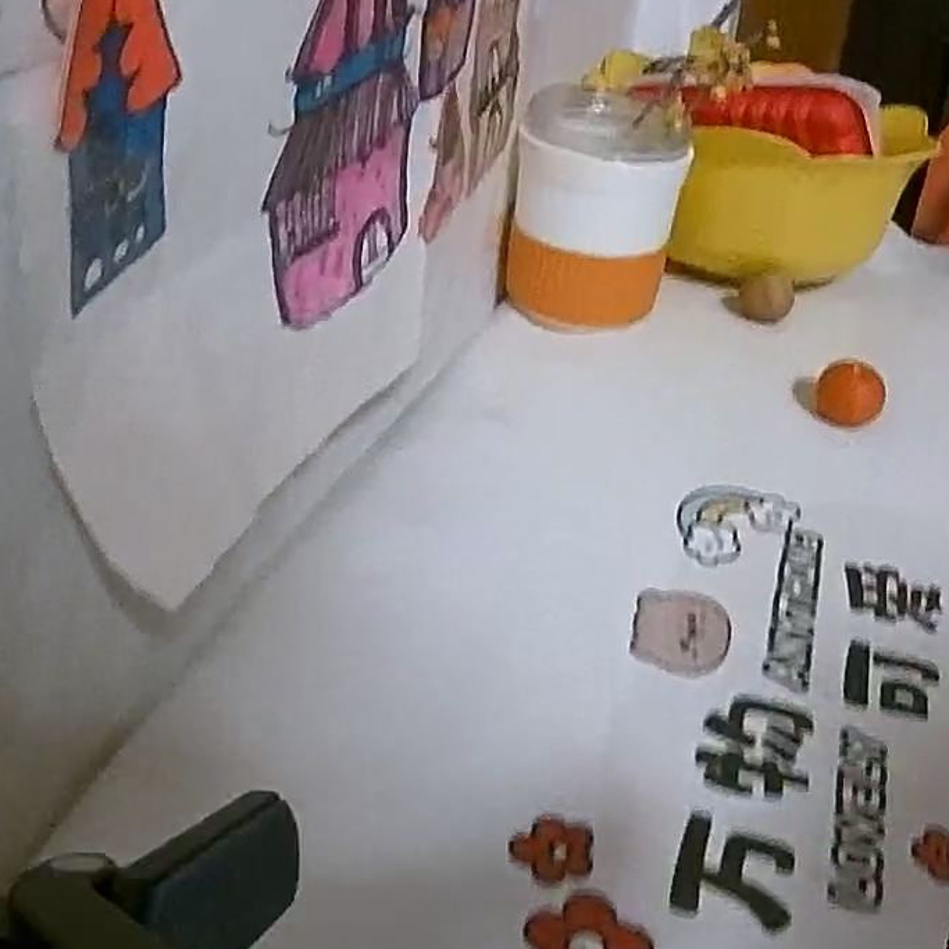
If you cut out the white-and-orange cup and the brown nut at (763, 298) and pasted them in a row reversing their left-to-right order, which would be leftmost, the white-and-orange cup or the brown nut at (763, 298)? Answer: the brown nut
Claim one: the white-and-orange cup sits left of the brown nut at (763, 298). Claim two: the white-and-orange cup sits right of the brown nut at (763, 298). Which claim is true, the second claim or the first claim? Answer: the first claim
